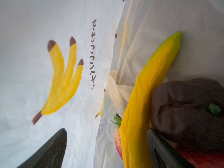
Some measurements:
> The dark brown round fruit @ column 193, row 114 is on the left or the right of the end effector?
right
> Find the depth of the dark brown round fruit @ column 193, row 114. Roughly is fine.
~7 centimeters
